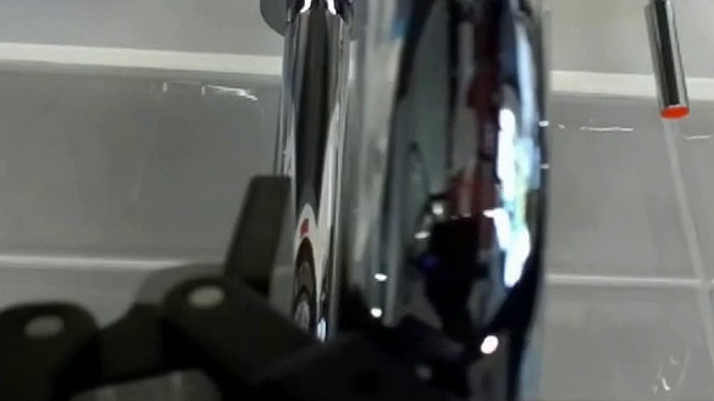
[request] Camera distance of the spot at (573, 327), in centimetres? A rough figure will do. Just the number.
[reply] 40
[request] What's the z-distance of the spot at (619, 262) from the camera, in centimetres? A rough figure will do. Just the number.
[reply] 41
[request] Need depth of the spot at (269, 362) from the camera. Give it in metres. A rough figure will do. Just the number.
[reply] 0.10
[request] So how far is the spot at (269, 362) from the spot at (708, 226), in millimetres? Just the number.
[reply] 370
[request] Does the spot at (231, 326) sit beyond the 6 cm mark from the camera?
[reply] Yes.
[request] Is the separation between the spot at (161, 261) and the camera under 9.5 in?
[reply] No.
